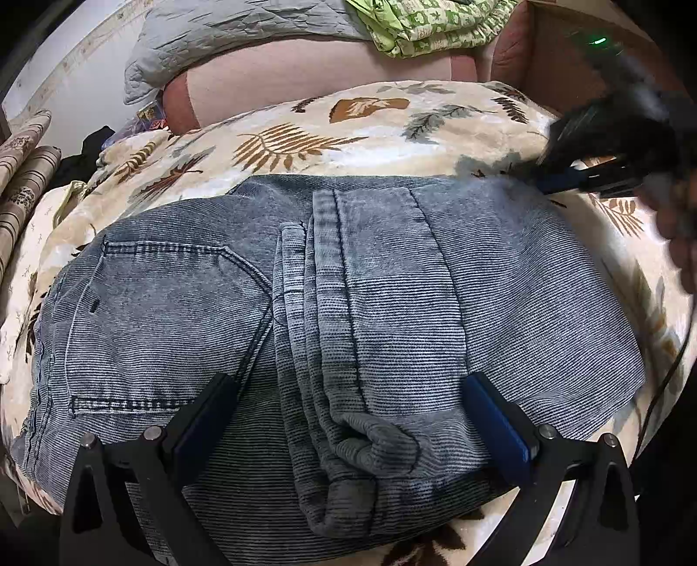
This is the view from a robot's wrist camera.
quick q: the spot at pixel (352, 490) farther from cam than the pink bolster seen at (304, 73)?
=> no
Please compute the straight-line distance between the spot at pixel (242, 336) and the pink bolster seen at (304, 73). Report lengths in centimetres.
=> About 59.3 centimetres apart.
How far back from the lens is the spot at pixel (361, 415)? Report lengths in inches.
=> Depth: 3.9 inches.
